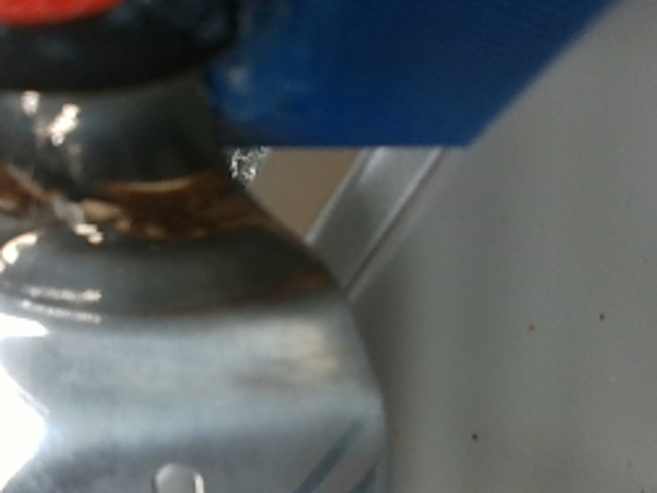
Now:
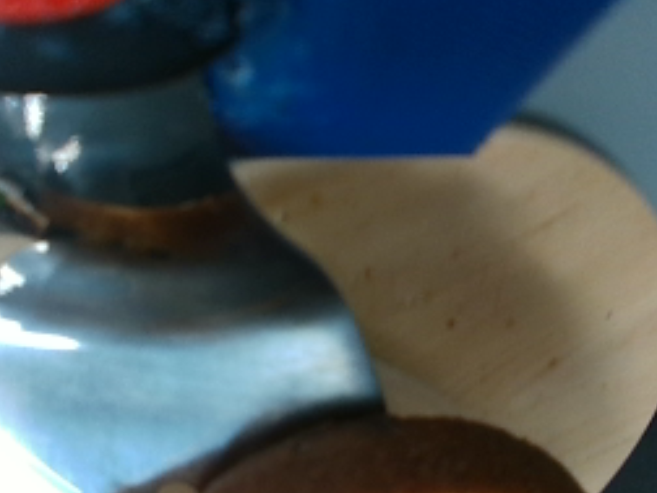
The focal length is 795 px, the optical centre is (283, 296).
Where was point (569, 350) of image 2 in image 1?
out of view
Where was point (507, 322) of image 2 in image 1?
out of view
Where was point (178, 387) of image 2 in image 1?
moved
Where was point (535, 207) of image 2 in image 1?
out of view
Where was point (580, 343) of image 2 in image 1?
out of view
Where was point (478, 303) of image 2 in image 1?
out of view
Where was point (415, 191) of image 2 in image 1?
out of view
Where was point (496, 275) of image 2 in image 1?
out of view
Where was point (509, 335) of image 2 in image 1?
out of view
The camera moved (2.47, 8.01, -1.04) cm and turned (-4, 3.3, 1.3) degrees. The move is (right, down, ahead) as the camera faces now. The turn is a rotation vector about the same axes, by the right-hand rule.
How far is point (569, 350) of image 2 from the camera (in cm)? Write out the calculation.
In image 1: out of view, so can't triangulate
Depth ≈ 16.5 cm
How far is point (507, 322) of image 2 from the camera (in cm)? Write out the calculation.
In image 1: out of view, so can't triangulate
Depth ≈ 15.9 cm
